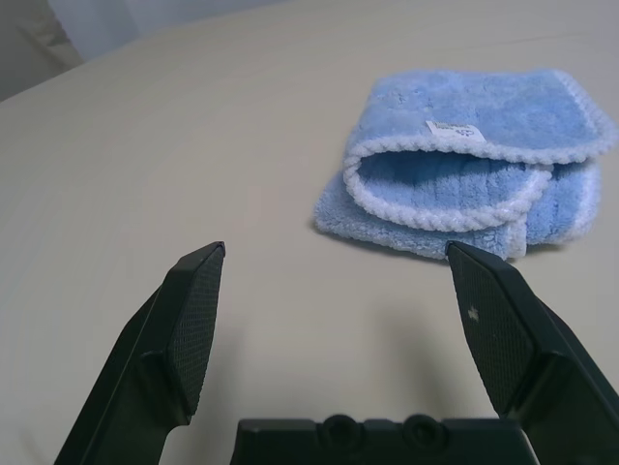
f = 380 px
Of the two, the point at x=145, y=238 and the point at x=501, y=215, which is closest to the camera?
Answer: the point at x=501, y=215
what is distance of the point at x=201, y=437 to the camera
I need it in inches.
Answer: 6.2 inches
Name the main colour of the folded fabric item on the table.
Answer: Light blue
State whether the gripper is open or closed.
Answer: Open
The blue cloth near x=474, y=161 is how far from the camera (inches)?
Answer: 7.0 inches
Is the point at x=503, y=409 less than 8 inches away from where the picture was taken?
Answer: yes
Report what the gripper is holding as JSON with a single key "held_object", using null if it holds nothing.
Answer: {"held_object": null}
